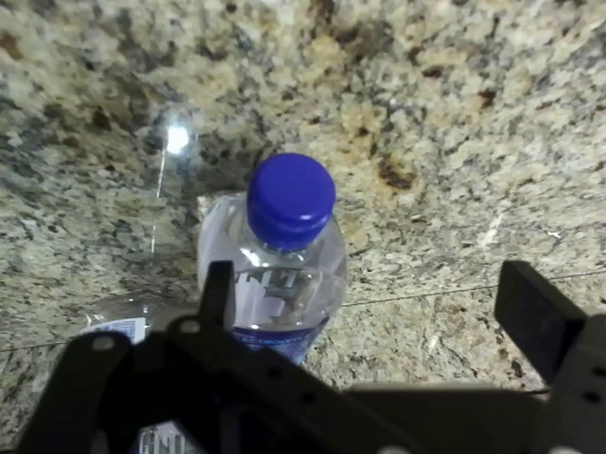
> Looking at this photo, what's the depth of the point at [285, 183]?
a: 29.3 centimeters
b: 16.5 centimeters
b
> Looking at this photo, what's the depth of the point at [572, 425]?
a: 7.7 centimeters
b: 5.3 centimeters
a
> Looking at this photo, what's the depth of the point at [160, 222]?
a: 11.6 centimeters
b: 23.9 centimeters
b
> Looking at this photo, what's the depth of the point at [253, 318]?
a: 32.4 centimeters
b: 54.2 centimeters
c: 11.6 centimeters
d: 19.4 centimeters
d
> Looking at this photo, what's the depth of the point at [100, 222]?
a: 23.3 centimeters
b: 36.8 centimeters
a
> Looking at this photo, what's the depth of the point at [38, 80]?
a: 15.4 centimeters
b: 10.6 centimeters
a
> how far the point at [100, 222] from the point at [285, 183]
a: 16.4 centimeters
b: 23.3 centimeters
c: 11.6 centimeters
c
